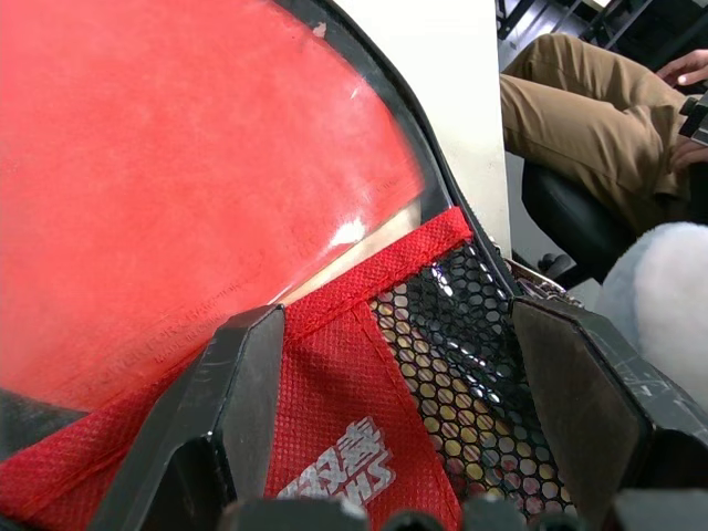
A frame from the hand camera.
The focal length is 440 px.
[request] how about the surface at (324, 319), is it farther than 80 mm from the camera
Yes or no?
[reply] yes
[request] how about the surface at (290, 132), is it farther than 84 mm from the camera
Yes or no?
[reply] yes
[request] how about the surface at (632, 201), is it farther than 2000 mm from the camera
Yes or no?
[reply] no
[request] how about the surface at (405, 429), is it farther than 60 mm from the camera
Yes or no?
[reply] yes
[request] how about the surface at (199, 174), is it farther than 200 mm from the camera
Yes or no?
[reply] no
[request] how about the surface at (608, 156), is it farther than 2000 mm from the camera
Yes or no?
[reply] no
